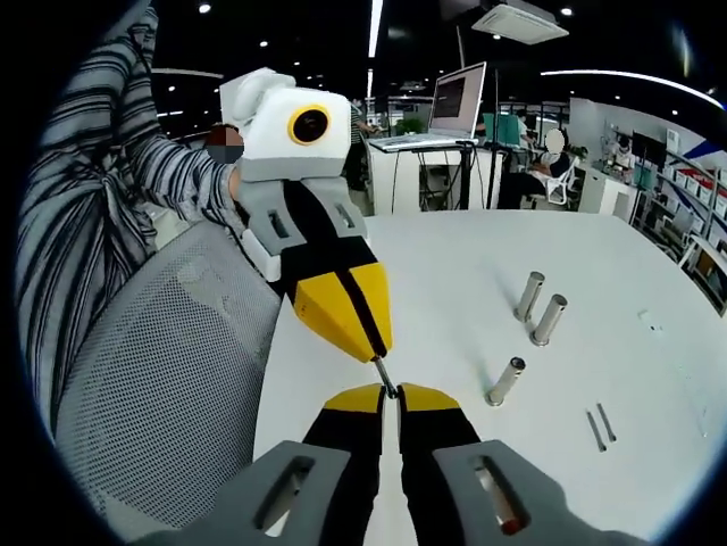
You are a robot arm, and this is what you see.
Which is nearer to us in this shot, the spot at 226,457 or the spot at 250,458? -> the spot at 226,457
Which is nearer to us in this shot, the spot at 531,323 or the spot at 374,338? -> the spot at 374,338
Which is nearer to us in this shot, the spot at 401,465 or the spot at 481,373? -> the spot at 401,465
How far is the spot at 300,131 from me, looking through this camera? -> 11.8cm
